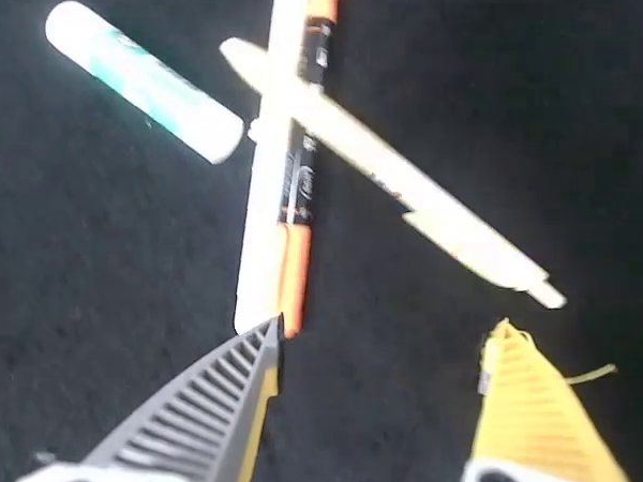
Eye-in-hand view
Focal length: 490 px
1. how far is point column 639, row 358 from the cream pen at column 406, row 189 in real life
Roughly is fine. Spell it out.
Ten centimetres.
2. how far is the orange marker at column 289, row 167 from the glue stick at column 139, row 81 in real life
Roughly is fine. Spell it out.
Seven centimetres.
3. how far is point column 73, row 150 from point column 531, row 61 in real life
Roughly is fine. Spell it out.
Eighteen centimetres.
